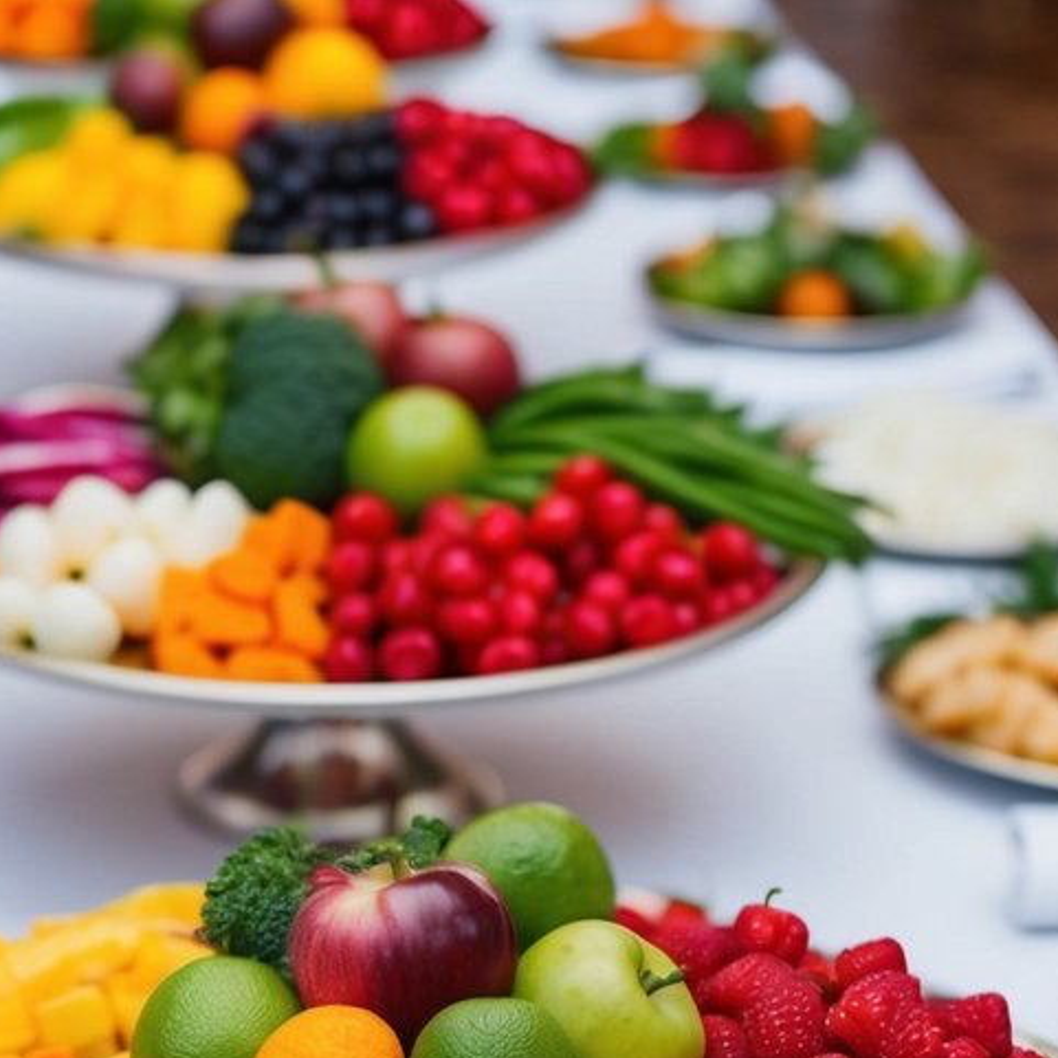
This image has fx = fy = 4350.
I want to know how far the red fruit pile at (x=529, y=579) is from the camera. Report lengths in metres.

1.83 m

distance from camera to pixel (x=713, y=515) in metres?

1.93 m

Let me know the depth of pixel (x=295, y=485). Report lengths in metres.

1.95 m

